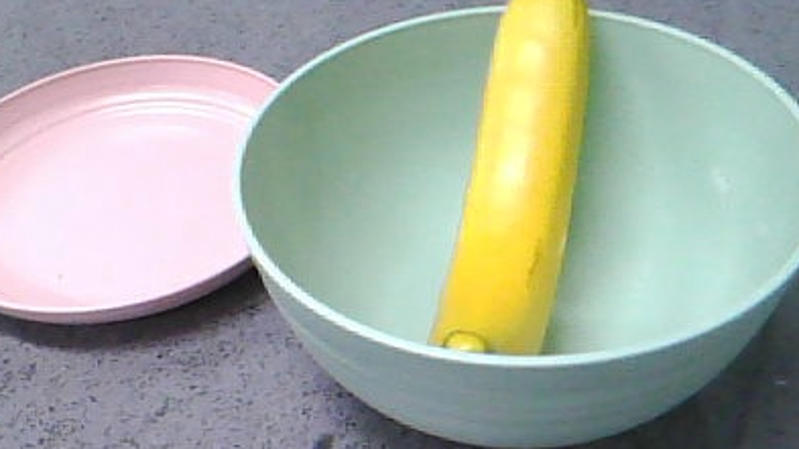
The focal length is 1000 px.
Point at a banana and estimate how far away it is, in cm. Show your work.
Position in the image: (497, 295)
Opposite edges: (477, 149), (576, 171)
Apparent span = √((576 − 477)² + (171 − 149)²) = 101 px
Real span ≈ 3.7 cm
Distance from the camera = focal length × real span ÷ apparent span = 1000 × 3.7 ÷ 101 = 36.6 cm
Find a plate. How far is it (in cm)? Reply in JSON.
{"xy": [78, 204], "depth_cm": 50.3}
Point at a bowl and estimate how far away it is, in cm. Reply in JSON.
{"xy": [700, 204], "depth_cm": 38.9}
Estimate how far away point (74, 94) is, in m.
0.549
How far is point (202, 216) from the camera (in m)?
0.482
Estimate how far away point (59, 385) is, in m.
0.420
